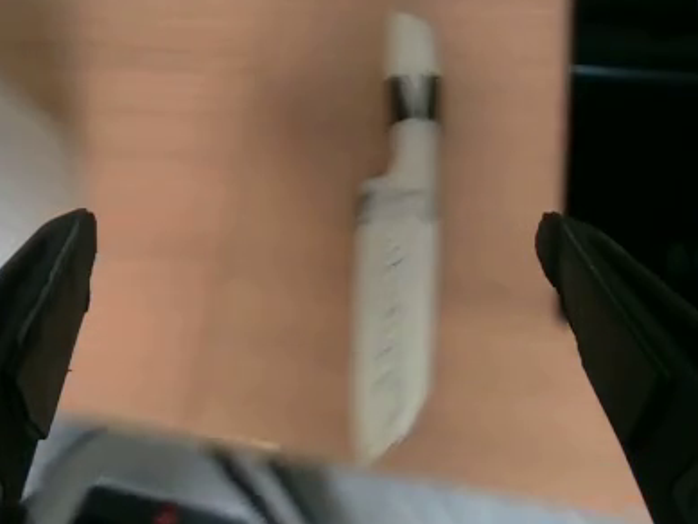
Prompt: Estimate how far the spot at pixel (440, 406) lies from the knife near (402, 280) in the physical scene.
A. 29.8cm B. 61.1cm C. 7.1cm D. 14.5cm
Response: C

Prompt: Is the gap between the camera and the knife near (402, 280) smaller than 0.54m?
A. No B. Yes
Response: B

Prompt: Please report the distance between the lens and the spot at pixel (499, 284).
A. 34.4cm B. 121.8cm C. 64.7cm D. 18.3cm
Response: A

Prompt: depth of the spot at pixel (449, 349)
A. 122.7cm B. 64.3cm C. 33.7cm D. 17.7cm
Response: C

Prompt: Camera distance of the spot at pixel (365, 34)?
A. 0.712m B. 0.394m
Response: B

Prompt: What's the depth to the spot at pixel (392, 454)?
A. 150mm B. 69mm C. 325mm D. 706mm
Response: C

